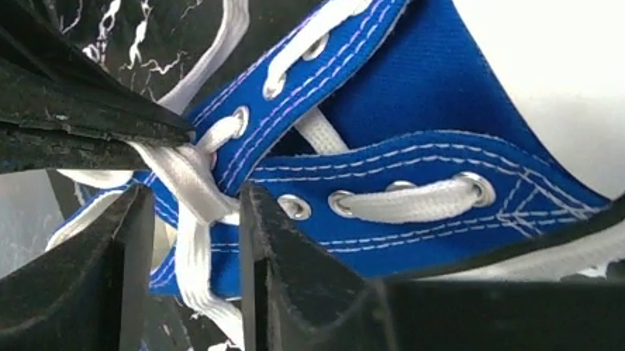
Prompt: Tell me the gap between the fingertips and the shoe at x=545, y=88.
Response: Close to 8.0 cm.

